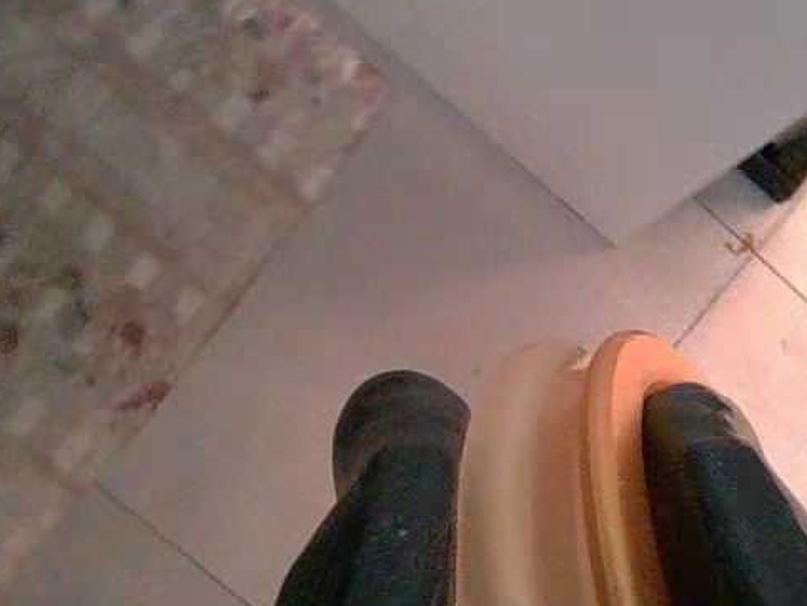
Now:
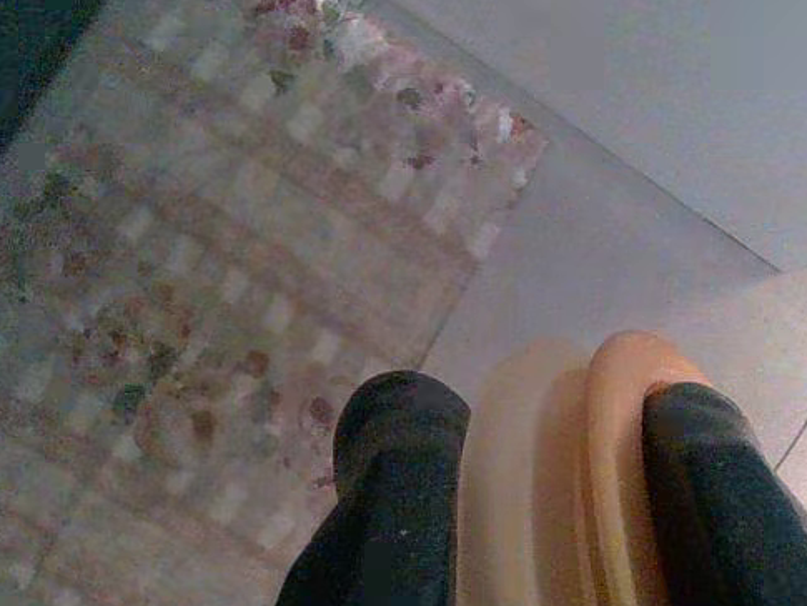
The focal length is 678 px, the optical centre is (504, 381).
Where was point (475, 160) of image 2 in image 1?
[315, 99]
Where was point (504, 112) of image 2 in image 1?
[349, 55]
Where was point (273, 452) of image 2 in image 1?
[78, 370]
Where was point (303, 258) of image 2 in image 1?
[130, 178]
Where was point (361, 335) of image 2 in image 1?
[182, 263]
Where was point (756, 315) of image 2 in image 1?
[586, 288]
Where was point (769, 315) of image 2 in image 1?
[600, 290]
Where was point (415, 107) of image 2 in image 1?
[259, 38]
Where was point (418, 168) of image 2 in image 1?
[256, 101]
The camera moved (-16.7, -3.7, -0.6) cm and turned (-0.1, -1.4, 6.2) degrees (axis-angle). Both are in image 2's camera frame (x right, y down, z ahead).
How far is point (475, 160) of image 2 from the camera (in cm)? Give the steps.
Match in image 1: (315, 99)
Lens distortion: small
Without the rotation = (315, 99) rotated by (0.1, 1.4, -6.2) degrees = (303, 121)
Disparity in x = 303 - 475 = -172 px
Pixels from centre = 303 - 504 = -201 px
Depth = (focal length * move right - pixels from centre * move ahead) / disparity = (678 * (-16.7) - (-201) * (-0.6)) / (-172) = (-11322.6 - 120.6) / (-172) = -11443.2 / (-172) = 66.5 cm
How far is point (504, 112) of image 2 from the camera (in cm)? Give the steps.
Match in image 1: (349, 55)
Lens distortion: small
Without the rotation = (349, 55) rotated by (0.1, 1.4, -6.2) degrees = (332, 73)
Disparity in x = 332 - 504 = -172 px
Pixels from centre = 332 - 504 = -172 px
Depth = (focal length * move right - pixels from centre * move ahead) / disparity = (678 * (-16.7) - (-172) * (-0.6)) / (-172) = (-11322.6 - 103.2) / (-172) = -11425.8 / (-172) = 66.4 cm
